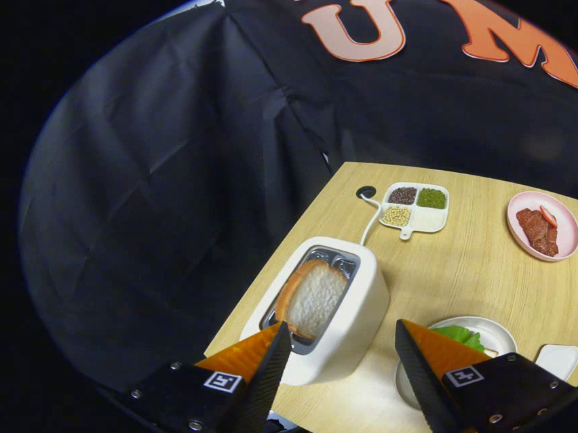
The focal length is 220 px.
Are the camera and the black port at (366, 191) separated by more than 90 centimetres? nope
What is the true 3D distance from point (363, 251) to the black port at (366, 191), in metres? Best guess: 0.368 metres.
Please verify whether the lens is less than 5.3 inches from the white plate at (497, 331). nope
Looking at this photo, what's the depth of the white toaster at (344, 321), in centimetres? It's 20.3 centimetres away.
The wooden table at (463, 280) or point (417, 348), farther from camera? It would be the wooden table at (463, 280).
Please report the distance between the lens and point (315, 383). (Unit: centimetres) Estimated at 17.6 centimetres.
